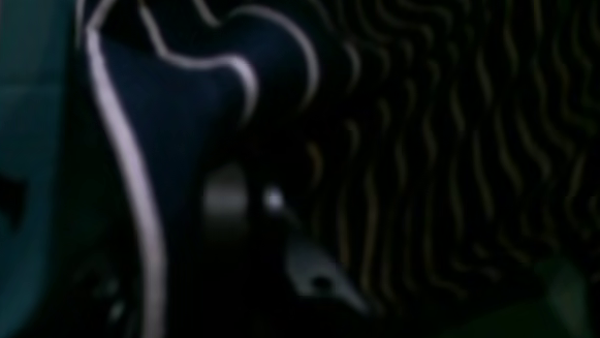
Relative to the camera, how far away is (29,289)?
0.641ft

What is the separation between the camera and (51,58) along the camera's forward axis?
226 mm

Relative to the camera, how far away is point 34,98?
21.8cm

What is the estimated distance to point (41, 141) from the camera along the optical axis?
215mm

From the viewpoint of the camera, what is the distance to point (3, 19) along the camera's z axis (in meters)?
0.218

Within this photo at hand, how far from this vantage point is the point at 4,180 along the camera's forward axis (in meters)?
0.202

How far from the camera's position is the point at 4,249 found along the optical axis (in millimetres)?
194

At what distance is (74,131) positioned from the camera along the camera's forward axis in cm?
22.4
